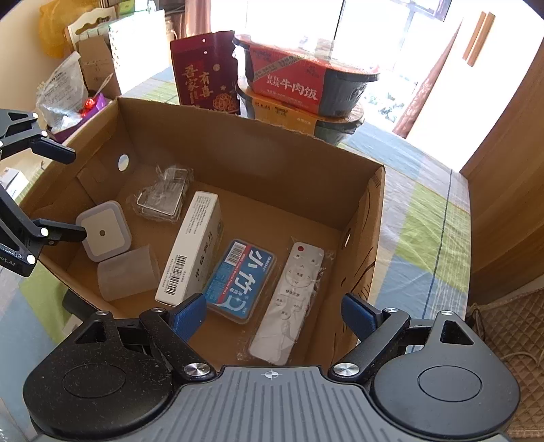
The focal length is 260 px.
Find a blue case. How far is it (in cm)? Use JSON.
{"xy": [235, 286], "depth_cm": 25.7}
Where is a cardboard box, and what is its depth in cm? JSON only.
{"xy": [282, 184], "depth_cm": 30.4}
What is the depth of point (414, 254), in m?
0.332
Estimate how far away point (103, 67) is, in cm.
77.0
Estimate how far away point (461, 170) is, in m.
0.439
